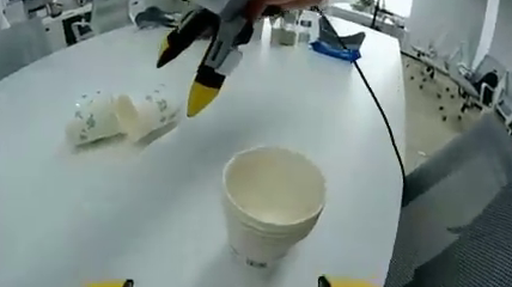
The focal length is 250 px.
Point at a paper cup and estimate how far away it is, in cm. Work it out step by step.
Location: (153, 110)
Opposite edges: (120, 123), (170, 96)
Size in the image = sqrt((170 - 120)**2 + (123 - 96)**2) = 57 px
Actual size ~ 8.5 cm
Depth = focal length * actual size / size in the image = 250 * 8.5 / 57 = 37.3 cm
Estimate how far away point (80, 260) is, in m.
0.228
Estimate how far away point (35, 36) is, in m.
0.721
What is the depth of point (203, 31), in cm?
31.2
